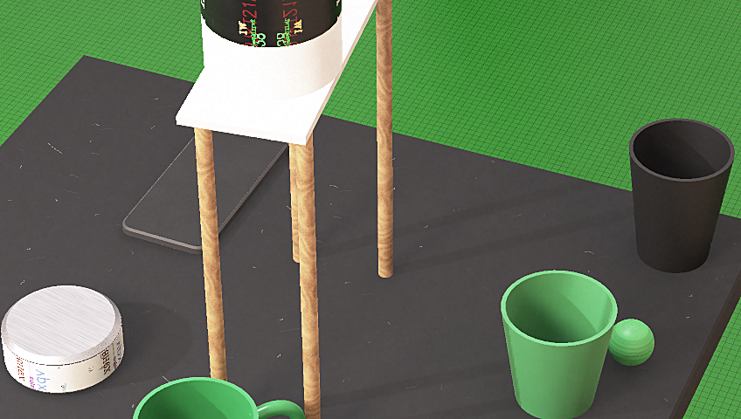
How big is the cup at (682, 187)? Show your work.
Actual size ≈ 11.5 cm
Edge pixels: (682, 118), (682, 272)
Size in pixels = 272 − 118 = 154 px
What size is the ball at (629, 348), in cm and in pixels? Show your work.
Actual size ≈ 3.3 cm
Edge pixels: (625, 365), (638, 320)
Size in pixels = √((638 − 625)² + (365 − 320)²) = 47 px
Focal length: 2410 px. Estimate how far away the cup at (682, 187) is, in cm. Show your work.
Distance from the camera = focal length × actual size ÷ size in pixels = 2410 × 11.5 ÷ 154 = 180.0 cm
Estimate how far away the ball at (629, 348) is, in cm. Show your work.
Distance from the camera = focal length × actual size ÷ size in pixels = 2410 × 3.3 ÷ 47 = 169.2 cm
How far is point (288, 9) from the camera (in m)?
1.46
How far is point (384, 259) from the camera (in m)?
1.78
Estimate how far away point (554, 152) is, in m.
3.30
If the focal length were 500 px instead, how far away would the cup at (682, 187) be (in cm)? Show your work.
Distance from the camera = focal length × actual size ÷ size in pixels = 500 × 11.5 ÷ 154 = 37.3 cm
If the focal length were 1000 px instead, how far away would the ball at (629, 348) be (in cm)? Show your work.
Distance from the camera = focal length × actual size ÷ size in pixels = 1000 × 3.3 ÷ 47 = 70.2 cm
